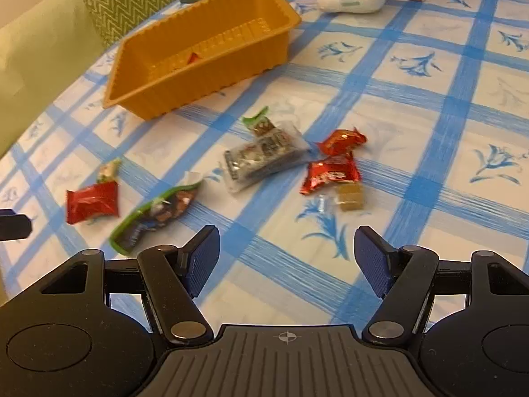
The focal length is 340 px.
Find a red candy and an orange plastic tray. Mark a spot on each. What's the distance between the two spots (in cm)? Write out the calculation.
Red candy: pixel (341, 141), depth ~ 30.9 cm
Orange plastic tray: pixel (238, 29), depth ~ 54.5 cm
Difference across the image ~ 23.8 cm
Depth difference = 54.5 - 30.9 = 23.6 cm
Total distance = sqrt(difference across the image**2 + depth difference**2) = sqrt(23.8**2 + 23.6**2) = 33.5 cm
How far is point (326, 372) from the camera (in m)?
0.047
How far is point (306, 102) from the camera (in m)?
0.384
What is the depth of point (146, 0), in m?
1.269
